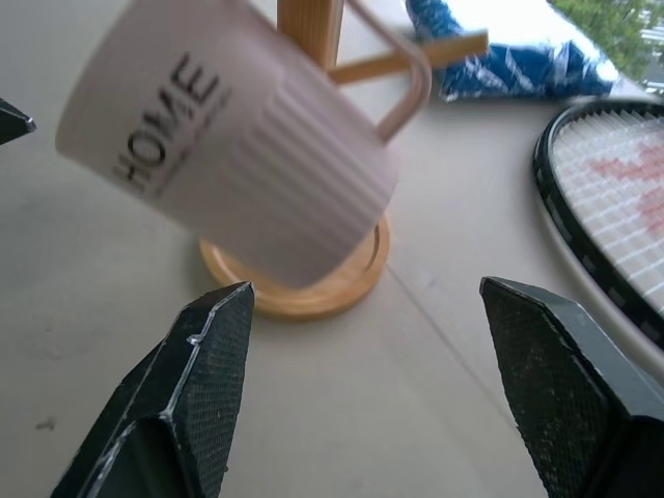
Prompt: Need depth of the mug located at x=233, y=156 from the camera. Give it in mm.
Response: 130 millimeters

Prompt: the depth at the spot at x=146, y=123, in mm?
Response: 123 millimeters

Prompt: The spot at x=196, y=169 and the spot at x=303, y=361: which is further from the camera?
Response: the spot at x=303, y=361

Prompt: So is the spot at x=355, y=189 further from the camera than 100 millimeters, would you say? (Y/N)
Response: Y

